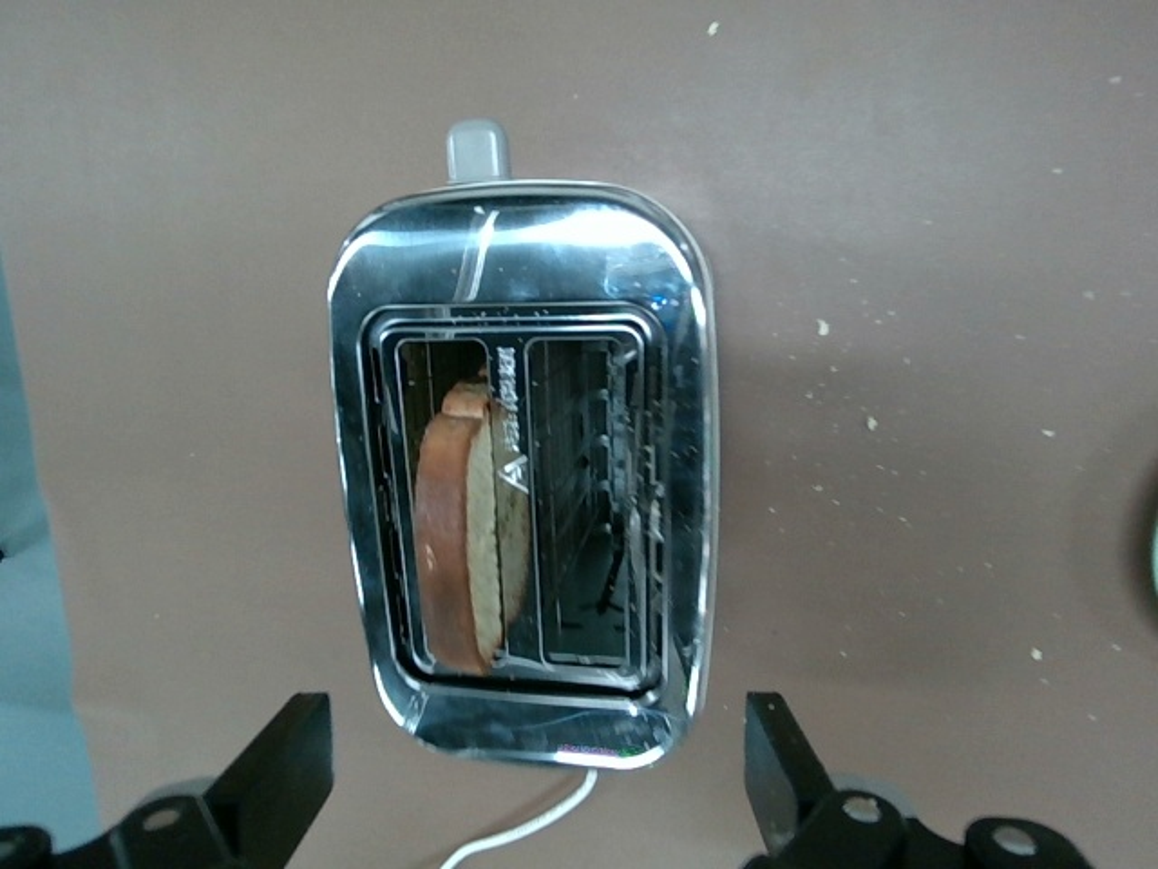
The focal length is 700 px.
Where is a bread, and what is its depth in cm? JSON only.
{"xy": [473, 516], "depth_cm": 24.4}
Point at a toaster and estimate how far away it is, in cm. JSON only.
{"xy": [525, 334], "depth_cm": 25.9}
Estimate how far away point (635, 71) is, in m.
0.394
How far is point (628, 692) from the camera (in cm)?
29.5
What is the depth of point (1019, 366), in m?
0.402
